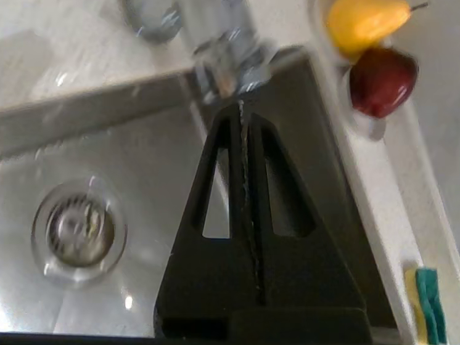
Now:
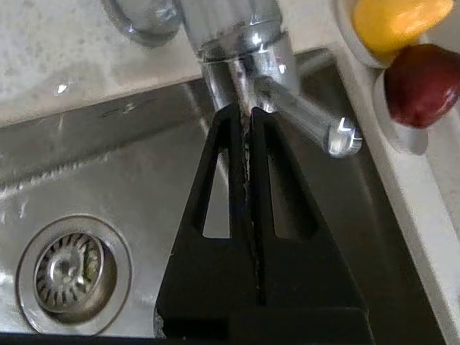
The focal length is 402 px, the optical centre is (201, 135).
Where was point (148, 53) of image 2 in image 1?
[153, 49]
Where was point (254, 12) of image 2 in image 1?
[234, 29]
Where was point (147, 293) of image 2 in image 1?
[141, 250]
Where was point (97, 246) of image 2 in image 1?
[99, 205]
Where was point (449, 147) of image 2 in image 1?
[403, 136]
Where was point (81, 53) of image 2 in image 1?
[104, 47]
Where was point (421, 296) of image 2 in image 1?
[370, 259]
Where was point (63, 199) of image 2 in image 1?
[72, 166]
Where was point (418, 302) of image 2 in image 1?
[368, 265]
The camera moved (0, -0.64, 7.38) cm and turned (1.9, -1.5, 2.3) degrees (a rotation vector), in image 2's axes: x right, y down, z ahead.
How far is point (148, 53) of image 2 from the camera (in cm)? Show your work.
Same point in image 1: (153, 49)
Lens distortion: small
With the camera's turn undone = (153, 49) rotated by (-1.9, 1.5, -2.3) degrees = (161, 65)
Parallax in x = 161 − 148 = 13 px
Pixels from centre = 161 − 201 = -40 px
Depth = (focal length × move right − pixels from centre × move ahead) ÷ parallax = (402 × 0 − (-40) × 7.38) ÷ 13 = (0 − (-295.2)) ÷ 13 = 295.2 ÷ 13 = 22.7 cm
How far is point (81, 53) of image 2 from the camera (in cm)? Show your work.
Same point in image 1: (104, 47)
Lens distortion: small
With the camera's turn undone = (104, 47) rotated by (-1.9, 1.5, -2.3) degrees = (113, 65)
Parallax in x = 113 − 81 = 32 px
Pixels from centre = 113 − 201 = -88 px
Depth = (focal length × move right − pixels from centre × move ahead) ÷ parallax = (402 × 0 − (-88) × 7.38) ÷ 32 = (0 − (-649.44)) ÷ 32 = 649.44 ÷ 32 = 20.3 cm
